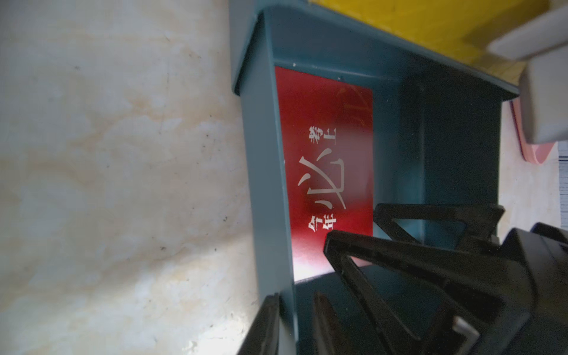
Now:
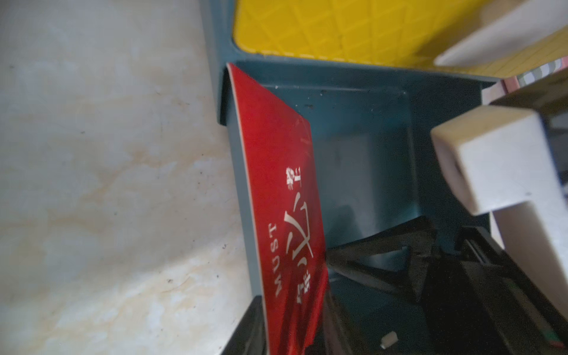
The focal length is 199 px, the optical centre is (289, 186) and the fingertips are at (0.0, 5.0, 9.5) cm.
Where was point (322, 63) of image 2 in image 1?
[366, 30]
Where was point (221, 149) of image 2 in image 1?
[231, 113]
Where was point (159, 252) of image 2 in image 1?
[154, 215]
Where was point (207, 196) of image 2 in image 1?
[212, 162]
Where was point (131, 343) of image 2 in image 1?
[115, 311]
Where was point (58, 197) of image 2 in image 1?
[43, 138]
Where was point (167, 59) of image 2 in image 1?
[181, 5]
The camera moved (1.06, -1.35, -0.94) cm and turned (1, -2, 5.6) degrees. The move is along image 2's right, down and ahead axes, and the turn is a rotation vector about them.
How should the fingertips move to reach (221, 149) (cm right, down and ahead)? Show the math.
In image 1: (231, 113)
Lens distortion: small
With the camera's turn undone = (231, 113) rotated by (-1, 2, -5.6) degrees = (232, 123)
Shift in y = 123 − 149 = -26 px
Pixels from centre = 123 − 186 = -63 px
Depth = (focal length × move down − pixels from centre × move ahead) ÷ shift = (199 × (-1.35) − (-63) × (-0.94)) ÷ (-26) = (-268.65 − 59.22) ÷ (-26) = -327.87 ÷ (-26) = 12.6 cm
Right of the camera = (x − centre x) × depth ÷ focal length = (221 − 289) × 12.6 ÷ 199 = -4.3 cm
Down from the camera = (y − centre y) × depth ÷ focal length = (149 − 186) × 12.6 ÷ 199 = -2.3 cm
From the fingertips = (right, down, depth) − fingertips = (-4.3, -2.3, 12.6) − (0.0, 5.0, 9.5) = (-4.3, -7.3, 3.1) cm
If I closed now, would that point be between the fingertips? no
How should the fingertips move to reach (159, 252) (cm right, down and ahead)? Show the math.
In image 1: (154, 215)
Lens distortion: small, but non-square pixels can throw off triangulation
Estimated depth ≈ 12.0 cm
Right of the camera ≈ -7.9 cm
Down from the camera ≈ 3.7 cm
From the fingertips = (right, down, depth) − fingertips = (-7.9, 3.7, 12.0) − (0.0, 5.0, 9.5) = (-7.9, -1.3, 2.5) cm
If I closed now, would that point be between the fingertips? no
